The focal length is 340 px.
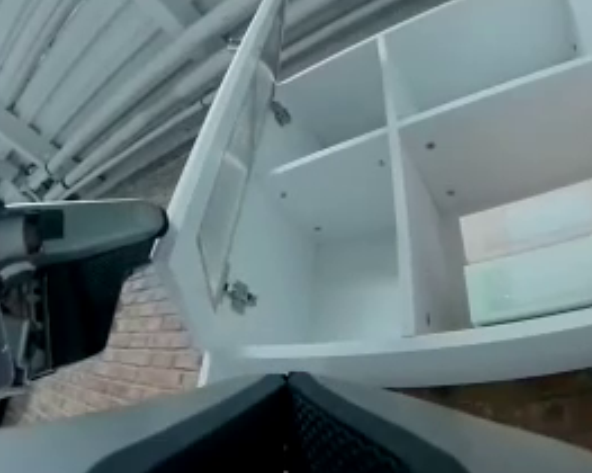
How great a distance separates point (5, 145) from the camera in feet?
8.264

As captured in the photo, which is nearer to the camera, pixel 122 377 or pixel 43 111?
pixel 122 377

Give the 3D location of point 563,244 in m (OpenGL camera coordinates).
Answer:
(0.245, -0.010, -0.265)

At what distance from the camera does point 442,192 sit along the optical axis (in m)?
0.583

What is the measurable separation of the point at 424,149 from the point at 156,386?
0.967 metres

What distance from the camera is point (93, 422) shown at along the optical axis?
71 mm

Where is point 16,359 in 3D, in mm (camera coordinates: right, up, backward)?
(-154, -70, -153)

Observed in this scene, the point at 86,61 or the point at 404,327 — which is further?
the point at 86,61

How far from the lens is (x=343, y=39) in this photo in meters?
1.279

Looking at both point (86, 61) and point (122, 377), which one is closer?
point (122, 377)

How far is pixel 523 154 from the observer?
47.7 centimetres

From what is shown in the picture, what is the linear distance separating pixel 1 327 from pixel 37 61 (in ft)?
8.557

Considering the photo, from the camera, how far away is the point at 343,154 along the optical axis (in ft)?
1.776

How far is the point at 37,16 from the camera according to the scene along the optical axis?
152.4cm

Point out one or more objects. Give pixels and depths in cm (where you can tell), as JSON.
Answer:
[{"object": "door", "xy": [241, 131]}, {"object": "open white cabinet", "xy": [518, 179], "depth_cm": 52.2}]

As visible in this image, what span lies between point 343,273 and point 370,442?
629 mm

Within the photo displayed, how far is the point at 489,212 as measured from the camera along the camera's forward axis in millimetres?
337

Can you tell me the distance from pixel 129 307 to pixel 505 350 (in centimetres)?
130.4
